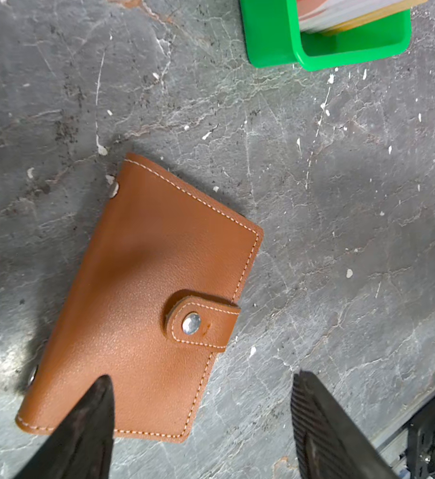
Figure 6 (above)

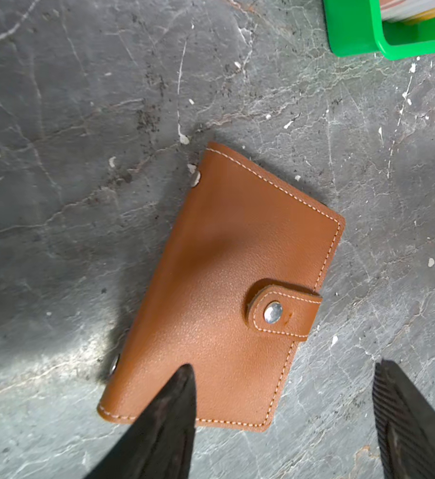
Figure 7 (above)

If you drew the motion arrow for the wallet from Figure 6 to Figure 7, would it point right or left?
Right
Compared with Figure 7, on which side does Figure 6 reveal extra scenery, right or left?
Right
